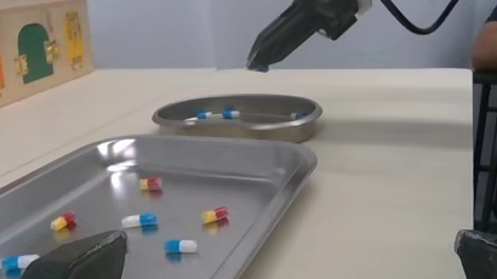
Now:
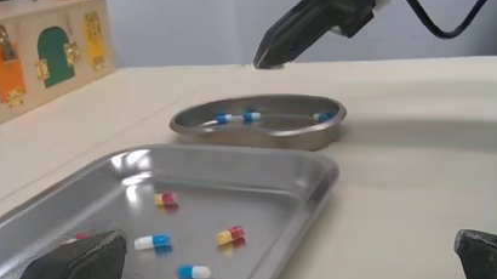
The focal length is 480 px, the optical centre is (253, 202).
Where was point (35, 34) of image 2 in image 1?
[16, 29]
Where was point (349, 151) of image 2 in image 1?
[325, 145]
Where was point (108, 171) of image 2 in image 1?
[93, 158]
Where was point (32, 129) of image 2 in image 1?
[11, 121]
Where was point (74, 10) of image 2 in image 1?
[55, 8]
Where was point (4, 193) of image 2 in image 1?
out of view
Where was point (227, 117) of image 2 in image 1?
[207, 114]
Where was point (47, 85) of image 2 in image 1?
[26, 81]
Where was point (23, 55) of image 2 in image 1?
[3, 49]
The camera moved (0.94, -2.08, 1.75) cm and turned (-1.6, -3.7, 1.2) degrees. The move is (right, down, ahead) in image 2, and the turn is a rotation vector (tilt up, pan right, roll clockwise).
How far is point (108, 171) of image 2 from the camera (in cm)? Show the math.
In image 1: (93, 158)
Lens distortion: small
Corrected for the turn = (93, 158) rotated by (1.6, 3.7, -1.2) degrees = (125, 148)
Disparity in y = 148 - 171 = -23 px
Pixels from centre = 148 - 202 = -54 px
Depth = (focal length * move down - pixels from centre * move ahead) / disparity = (480 * (-2.08) - (-54) * 1.75) / (-23) = (-998.4 - (-94.5)) / (-23) = -903.9 / (-23) = 39.3 cm
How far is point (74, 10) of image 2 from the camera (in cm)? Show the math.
In image 1: (55, 8)
Lens distortion: small
Corrected for the turn = (55, 8) rotated by (1.6, 3.7, -1.2) degrees = (84, 1)
Disparity in x = 84 - 74 = 10 px
Pixels from centre = 84 - 253 = -169 px
Depth = (focal length * move right - pixels from centre * move ahead) / disparity = (480 * 0.94 - (-169) * 1.75) / 10 = (451.2 - (-295.75)) / 10 = 746.95 / 10 = 74.7 cm
